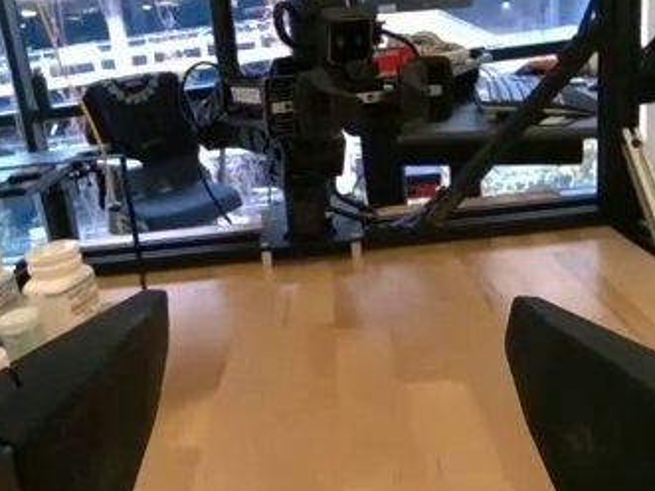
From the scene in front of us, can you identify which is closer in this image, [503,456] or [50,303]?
[503,456]

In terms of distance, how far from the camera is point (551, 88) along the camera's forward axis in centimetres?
76.0

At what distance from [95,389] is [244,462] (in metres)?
0.37

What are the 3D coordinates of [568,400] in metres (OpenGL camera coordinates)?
(0.033, -0.021, -0.091)

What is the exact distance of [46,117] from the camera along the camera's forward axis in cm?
303.8

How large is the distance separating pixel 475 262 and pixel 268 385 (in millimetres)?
301

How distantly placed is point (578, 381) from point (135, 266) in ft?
2.46

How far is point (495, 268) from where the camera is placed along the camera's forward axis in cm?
68.3

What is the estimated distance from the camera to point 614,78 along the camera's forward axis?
0.74 m

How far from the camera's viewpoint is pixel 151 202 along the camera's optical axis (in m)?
2.79

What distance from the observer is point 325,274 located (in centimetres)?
72.2

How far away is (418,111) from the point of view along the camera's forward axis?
583 millimetres

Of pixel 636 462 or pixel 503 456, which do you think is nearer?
pixel 636 462

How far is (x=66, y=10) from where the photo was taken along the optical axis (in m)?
2.87

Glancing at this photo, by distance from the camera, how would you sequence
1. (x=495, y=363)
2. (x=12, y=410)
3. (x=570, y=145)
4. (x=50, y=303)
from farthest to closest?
(x=570, y=145) → (x=495, y=363) → (x=50, y=303) → (x=12, y=410)

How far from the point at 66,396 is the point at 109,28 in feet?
10.45

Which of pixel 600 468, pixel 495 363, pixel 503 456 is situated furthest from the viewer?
pixel 495 363

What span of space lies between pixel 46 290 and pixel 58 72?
287.4 cm

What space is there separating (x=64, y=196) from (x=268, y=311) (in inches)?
65.49

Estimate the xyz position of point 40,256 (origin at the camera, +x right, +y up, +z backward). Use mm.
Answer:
(-218, -8, -473)

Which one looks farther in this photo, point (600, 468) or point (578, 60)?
point (578, 60)

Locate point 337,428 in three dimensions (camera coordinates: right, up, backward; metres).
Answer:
(0.006, -0.125, -0.447)

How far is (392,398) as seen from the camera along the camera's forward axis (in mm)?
474
